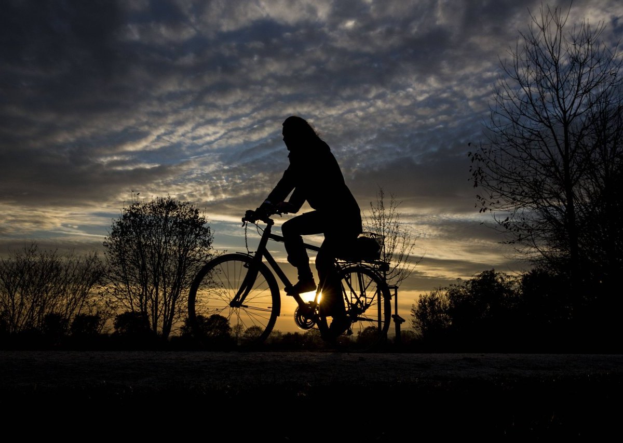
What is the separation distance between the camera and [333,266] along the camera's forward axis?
5652mm

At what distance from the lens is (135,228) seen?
2544cm

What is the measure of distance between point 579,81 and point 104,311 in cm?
2197

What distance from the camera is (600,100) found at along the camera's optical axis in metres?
14.1

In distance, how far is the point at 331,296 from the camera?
5.65 m

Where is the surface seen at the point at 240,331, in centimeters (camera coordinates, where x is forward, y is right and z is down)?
(574, -86, 132)

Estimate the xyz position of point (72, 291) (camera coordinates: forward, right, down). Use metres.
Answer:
(22.95, -11.46, 3.37)

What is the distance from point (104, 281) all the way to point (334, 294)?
2220cm

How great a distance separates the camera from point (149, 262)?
1006 inches

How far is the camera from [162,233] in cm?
2566

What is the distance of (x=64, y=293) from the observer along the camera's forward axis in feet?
74.1

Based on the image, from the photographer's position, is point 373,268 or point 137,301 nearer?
point 373,268

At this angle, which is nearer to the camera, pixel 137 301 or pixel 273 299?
pixel 273 299

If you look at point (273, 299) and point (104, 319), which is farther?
point (104, 319)

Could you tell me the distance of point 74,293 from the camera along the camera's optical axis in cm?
2297

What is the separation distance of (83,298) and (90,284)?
0.79m

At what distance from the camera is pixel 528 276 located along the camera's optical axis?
60.3ft

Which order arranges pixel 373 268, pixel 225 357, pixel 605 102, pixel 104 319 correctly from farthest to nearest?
pixel 104 319, pixel 605 102, pixel 373 268, pixel 225 357

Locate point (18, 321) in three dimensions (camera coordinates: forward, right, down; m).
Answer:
(21.17, -12.97, 4.44)

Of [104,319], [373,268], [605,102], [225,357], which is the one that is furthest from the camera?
[104,319]

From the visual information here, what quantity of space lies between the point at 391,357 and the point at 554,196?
11121 millimetres

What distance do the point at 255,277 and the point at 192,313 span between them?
0.85m

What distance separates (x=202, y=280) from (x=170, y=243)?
20688 millimetres
